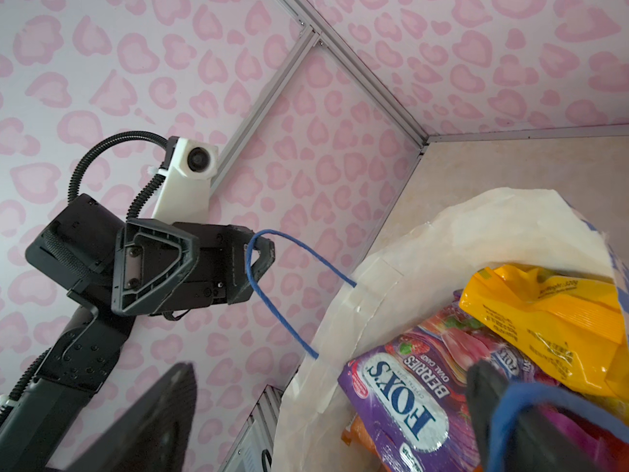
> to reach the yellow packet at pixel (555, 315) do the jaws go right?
Yes.
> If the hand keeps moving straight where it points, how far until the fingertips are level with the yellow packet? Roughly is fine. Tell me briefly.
92 mm along the approach axis.
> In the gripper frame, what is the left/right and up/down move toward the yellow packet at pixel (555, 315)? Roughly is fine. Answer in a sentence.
It's 149 mm right and 72 mm down.
